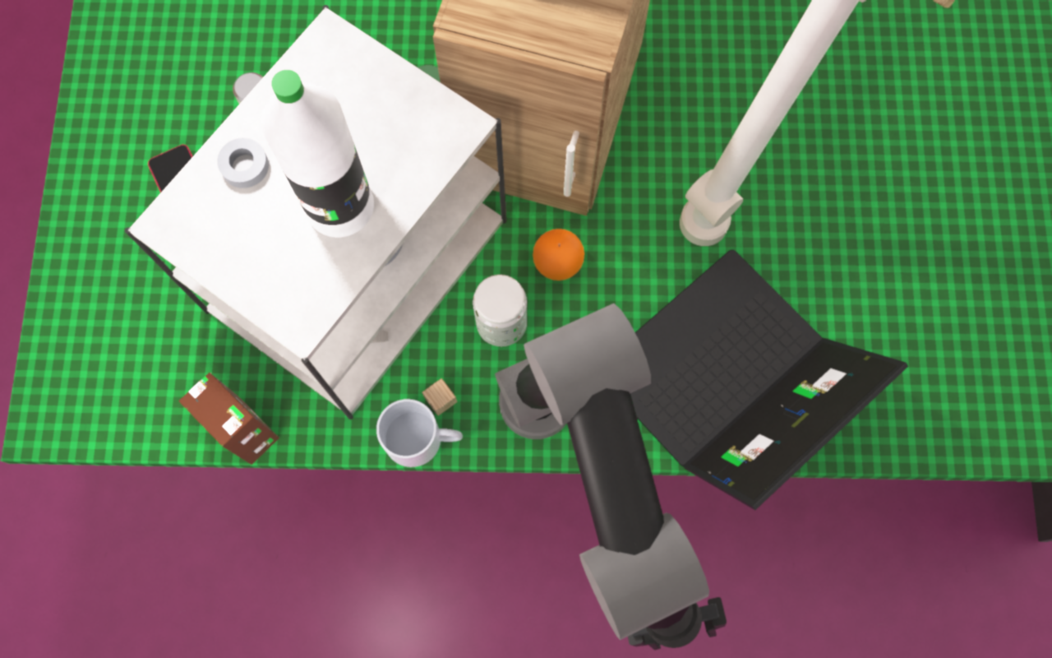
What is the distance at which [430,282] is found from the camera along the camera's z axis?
5.516 feet

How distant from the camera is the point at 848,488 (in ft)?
8.094

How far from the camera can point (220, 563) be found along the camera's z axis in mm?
2425

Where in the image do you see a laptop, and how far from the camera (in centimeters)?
[748, 382], 163.5 centimeters

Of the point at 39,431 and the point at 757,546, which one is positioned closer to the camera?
the point at 39,431

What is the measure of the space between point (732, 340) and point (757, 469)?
244mm

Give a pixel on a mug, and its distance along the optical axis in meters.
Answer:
(411, 433), 1.623 meters

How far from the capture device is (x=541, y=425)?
5.231 feet

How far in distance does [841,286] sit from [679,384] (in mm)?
313

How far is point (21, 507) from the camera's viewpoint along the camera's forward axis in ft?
8.079

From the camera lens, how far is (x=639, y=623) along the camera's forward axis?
97.7cm

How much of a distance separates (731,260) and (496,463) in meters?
0.494

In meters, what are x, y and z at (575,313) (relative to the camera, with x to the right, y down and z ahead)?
(0.079, -0.024, 1.680)

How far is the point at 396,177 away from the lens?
1.370 m

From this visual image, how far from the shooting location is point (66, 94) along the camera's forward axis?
1.794 meters

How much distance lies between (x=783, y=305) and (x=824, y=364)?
0.126 m

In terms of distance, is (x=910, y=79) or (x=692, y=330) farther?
(x=910, y=79)

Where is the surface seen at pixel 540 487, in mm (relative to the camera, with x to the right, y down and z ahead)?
(34, 369, 2471)

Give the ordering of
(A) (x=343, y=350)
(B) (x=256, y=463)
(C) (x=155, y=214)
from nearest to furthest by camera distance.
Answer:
(C) (x=155, y=214), (A) (x=343, y=350), (B) (x=256, y=463)
